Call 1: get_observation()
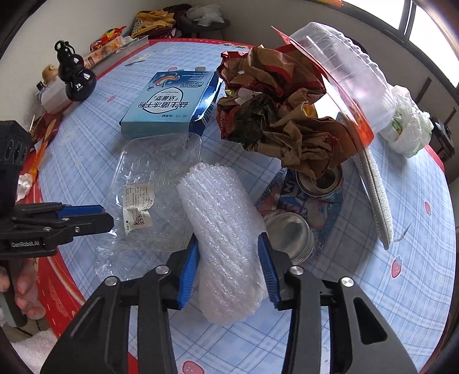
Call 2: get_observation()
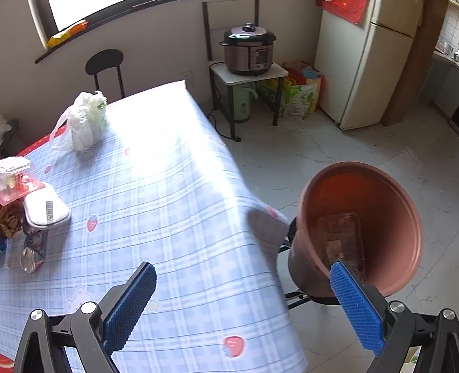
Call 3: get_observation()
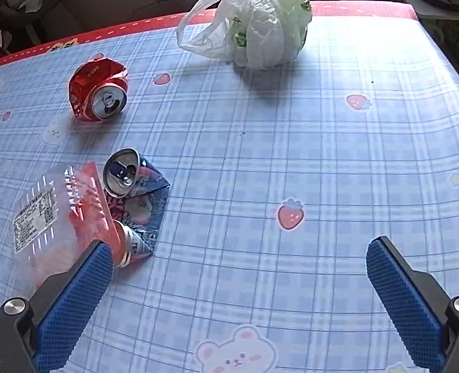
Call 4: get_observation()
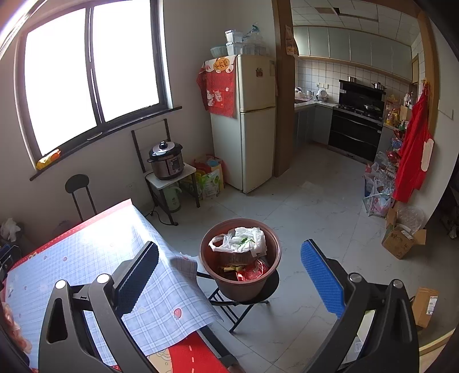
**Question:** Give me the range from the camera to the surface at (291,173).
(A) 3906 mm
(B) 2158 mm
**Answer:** B

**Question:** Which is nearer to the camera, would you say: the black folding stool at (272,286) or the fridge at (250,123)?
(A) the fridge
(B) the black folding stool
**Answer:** B

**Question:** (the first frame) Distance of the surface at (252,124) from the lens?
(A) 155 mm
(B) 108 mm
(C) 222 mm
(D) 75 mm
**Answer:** A

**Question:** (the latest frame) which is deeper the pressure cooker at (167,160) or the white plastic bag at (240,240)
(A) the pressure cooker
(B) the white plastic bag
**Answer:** A

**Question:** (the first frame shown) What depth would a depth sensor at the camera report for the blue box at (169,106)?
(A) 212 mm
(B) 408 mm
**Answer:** A

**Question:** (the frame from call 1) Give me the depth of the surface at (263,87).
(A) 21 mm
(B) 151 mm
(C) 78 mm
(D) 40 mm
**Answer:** B

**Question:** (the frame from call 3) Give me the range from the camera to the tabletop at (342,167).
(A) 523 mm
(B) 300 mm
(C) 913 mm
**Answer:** B

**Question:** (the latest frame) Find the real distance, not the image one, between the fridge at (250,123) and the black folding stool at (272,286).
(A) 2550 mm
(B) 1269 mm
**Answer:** B

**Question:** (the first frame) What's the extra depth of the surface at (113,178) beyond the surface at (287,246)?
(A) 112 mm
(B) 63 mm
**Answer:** B

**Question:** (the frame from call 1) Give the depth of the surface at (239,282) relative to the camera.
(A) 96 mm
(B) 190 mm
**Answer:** A

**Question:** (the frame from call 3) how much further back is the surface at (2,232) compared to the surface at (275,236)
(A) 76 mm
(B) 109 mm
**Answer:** A

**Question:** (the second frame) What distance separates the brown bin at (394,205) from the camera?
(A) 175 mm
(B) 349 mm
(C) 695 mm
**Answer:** B

